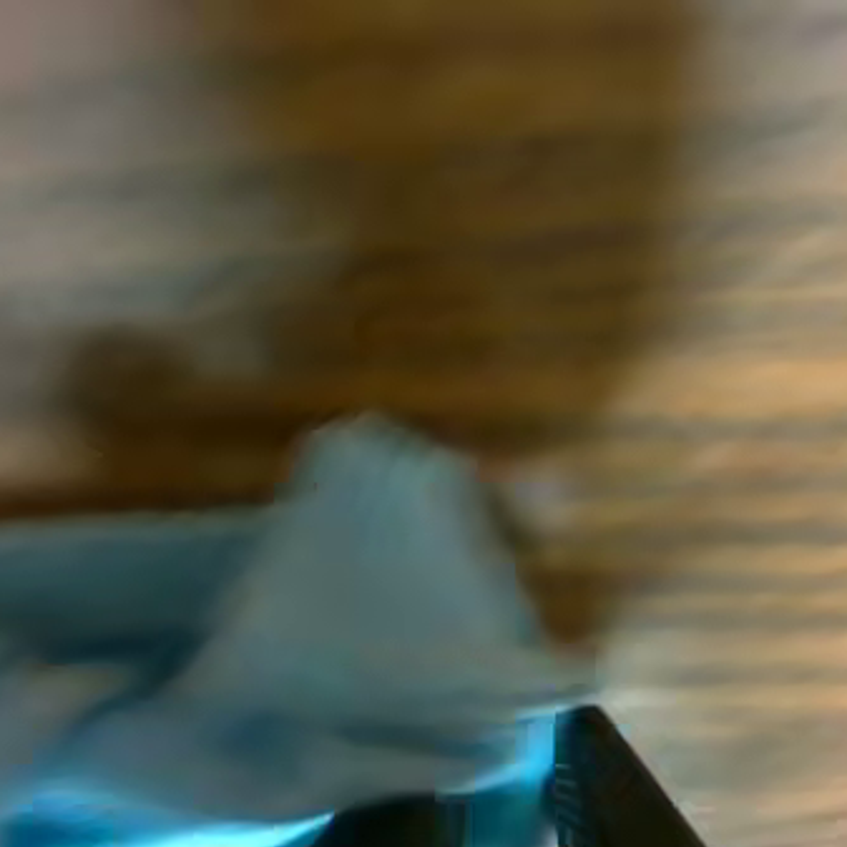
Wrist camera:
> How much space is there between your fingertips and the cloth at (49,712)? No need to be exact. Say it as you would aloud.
Fifty millimetres.
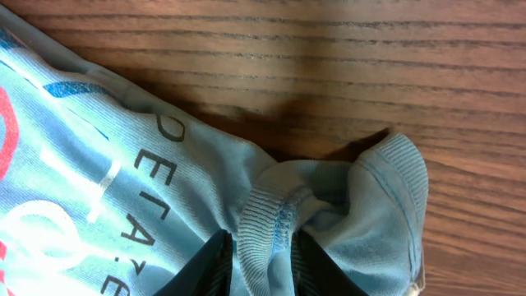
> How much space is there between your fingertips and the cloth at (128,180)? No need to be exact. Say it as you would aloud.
Sixty-five millimetres.
